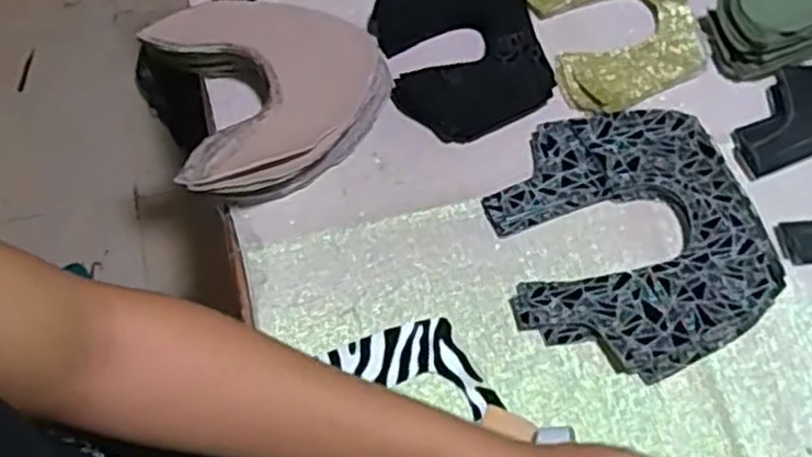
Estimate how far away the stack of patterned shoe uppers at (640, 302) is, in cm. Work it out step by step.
Endpoints: (544, 122), (671, 376)
Physical size ≈ 21.4 cm
Size in the image = sqrt((671 - 544)^2 + (376 - 122)^2) = 284 px
Focal length ≈ 790 px
Depth = focal length * physical size / size in the image = 790 * 21.4 / 284 = 59.5 cm
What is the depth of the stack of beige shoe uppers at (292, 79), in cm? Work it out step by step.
Endpoints: (141, 60), (387, 61)
Physical size ≈ 19.3 cm
Size in the image = sqrt((387 - 141)^2 + (61 - 60)^2) = 246 px
Depth = focal length * physical size / size in the image = 790 * 19.3 / 246 = 62.0 cm
